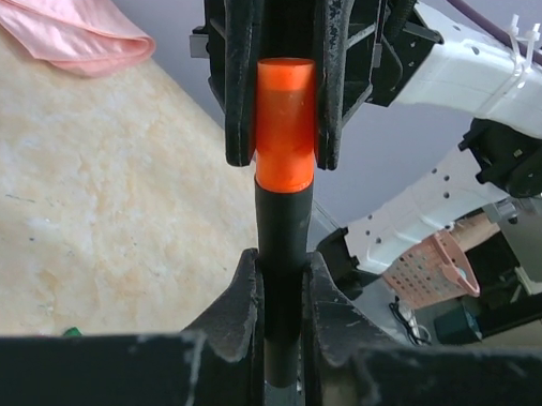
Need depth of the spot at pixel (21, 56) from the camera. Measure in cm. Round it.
About 45 centimeters.
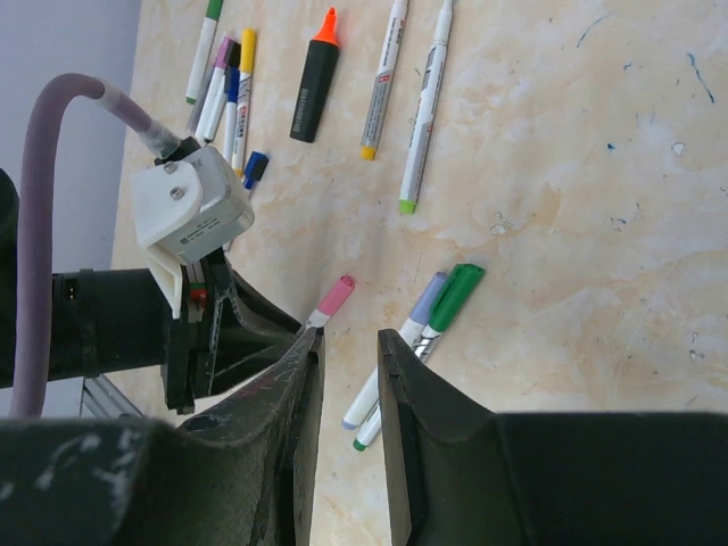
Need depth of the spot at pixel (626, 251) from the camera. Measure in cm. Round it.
About 19 centimeters.
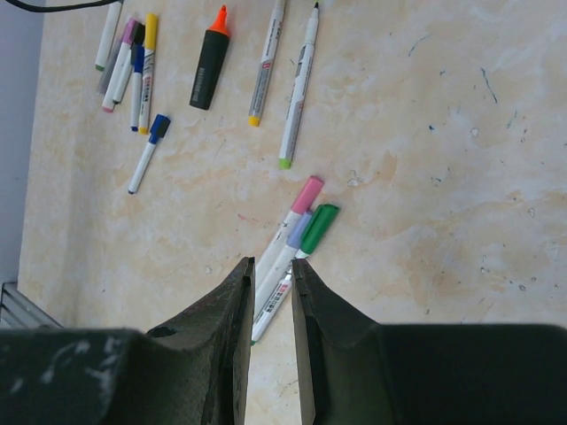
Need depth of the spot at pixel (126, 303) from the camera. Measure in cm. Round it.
About 43 centimeters.
